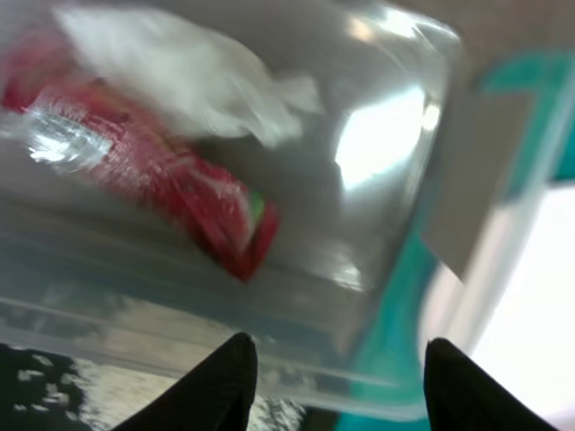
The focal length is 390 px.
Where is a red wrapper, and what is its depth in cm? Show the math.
Position in the image: (90, 132)
Edge pixels: (0, 63), (259, 263)
Size in the image = √((259 - 0)² + (263 - 63)²) = 327 px
Actual size ≈ 17.8 cm
Distance = focal length × actual size / size in the image = 390 × 17.8 / 327 = 21.2 cm
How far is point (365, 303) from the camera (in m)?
0.250
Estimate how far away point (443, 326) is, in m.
0.245
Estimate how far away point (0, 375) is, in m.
0.246
